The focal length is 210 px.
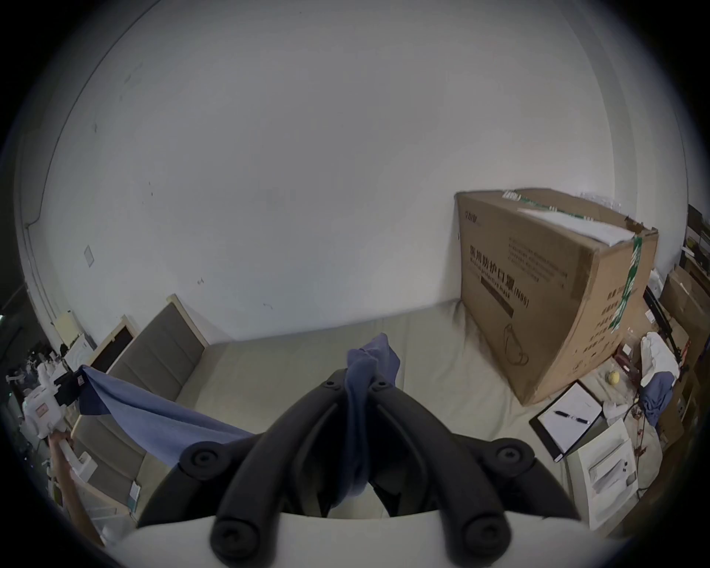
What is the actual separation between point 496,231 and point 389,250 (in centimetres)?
42.5

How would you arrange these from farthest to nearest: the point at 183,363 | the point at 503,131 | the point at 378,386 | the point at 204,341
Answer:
the point at 204,341 > the point at 183,363 > the point at 503,131 > the point at 378,386

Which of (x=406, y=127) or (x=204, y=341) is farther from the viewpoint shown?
(x=204, y=341)

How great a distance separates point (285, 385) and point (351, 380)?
76.9 centimetres

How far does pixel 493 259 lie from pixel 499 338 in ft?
0.87

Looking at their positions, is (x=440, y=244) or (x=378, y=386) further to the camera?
(x=440, y=244)

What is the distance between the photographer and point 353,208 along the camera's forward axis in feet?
2.49

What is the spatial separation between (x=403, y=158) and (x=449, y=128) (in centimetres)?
22.4

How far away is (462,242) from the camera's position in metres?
0.79

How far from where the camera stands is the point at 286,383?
0.74 m

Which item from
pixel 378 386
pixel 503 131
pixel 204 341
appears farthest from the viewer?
pixel 204 341

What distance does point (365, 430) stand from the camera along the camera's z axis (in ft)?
0.27

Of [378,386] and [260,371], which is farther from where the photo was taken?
[260,371]

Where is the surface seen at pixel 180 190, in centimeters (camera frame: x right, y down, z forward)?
(-79.3, -42.4, 67.7)

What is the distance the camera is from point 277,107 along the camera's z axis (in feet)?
1.82

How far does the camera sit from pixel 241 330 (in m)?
1.05

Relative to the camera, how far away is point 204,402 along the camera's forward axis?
0.68 m

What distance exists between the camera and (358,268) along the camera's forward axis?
87.7 centimetres

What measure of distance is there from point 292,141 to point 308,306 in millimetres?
704

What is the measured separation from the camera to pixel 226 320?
1.02 meters

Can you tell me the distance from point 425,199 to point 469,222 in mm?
190

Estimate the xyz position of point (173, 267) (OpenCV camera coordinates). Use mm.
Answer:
(-979, -89, 861)

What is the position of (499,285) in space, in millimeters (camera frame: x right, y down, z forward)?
(448, 4, 553)
